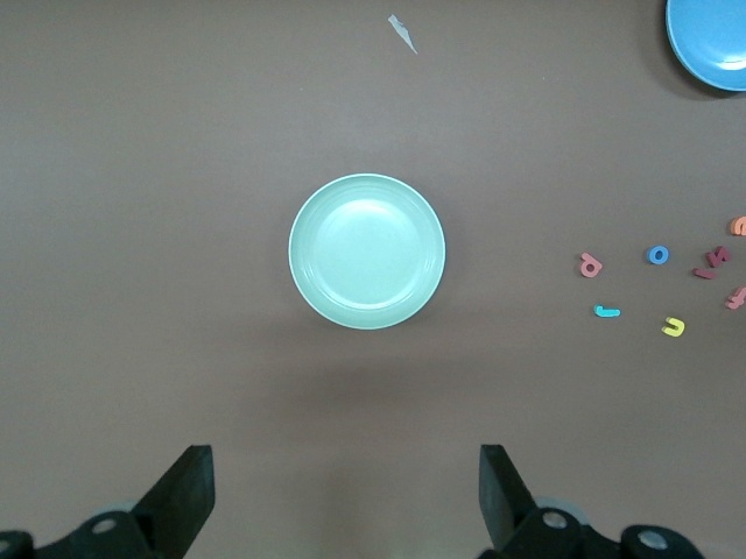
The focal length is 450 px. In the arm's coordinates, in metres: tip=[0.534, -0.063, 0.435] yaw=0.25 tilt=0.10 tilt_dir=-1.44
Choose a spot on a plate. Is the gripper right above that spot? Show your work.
Plate: at (366, 249)
Where the gripper would land: (372, 270)
Offset right in the picture ≈ -0.007 m
Offset up in the picture ≈ 0.026 m
Picture right, in the arm's axes = (cos(yaw), sin(yaw)) = (cos(0.25), sin(0.25)) = (0.969, 0.247)
Picture up, in the arm's axes = (-sin(yaw), cos(yaw)) = (-0.247, 0.969)
Move = offset right × picture right + offset up × picture up = -0.007 × (0.969, 0.247) + 0.026 × (-0.247, 0.969) = (-0.013, 0.023) m
Goal = tip + move = (0.534, -0.063) + (-0.013, 0.023) = (0.521, -0.040) m
Length of the move = √((-0.013)² + 0.023²) = 0.026 m
Lined up (within 0.02 m)? 0.026 ≥ 0.02, so no
